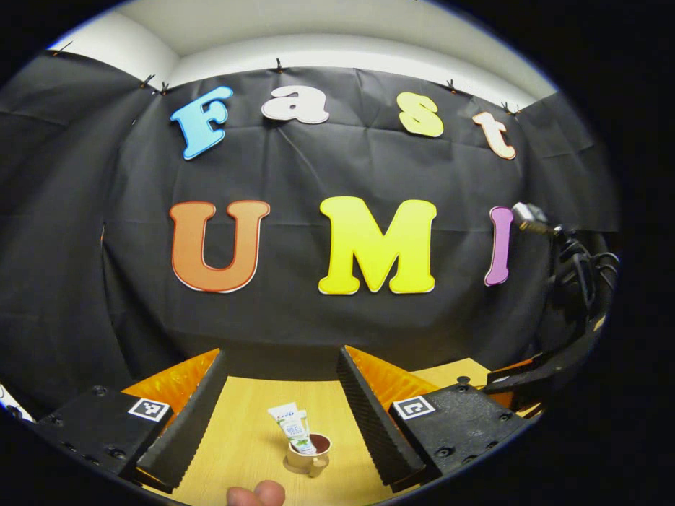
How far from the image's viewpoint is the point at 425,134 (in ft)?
2.371

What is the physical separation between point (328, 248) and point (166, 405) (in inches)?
23.32

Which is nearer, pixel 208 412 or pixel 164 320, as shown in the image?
pixel 208 412

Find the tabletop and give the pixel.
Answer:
(237, 439)

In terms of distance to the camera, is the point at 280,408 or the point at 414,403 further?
the point at 280,408

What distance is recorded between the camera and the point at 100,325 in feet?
1.298

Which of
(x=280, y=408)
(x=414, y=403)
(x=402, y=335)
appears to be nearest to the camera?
(x=414, y=403)

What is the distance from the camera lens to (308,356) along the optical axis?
622 mm

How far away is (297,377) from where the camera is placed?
0.622m

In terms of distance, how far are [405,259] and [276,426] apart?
61.8 cm

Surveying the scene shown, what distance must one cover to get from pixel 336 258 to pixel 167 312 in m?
0.536

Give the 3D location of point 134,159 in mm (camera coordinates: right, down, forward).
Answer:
(-664, -380, 497)

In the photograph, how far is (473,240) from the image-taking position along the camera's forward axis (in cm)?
68.4

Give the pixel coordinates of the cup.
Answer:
(311, 453)

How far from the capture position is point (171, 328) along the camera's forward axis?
525 mm

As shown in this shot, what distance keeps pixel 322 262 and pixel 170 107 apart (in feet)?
3.063

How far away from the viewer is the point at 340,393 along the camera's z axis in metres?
0.585

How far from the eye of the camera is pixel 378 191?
661mm

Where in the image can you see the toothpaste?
[294, 428]

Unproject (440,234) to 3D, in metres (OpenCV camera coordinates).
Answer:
(0.326, -0.063, 0.671)
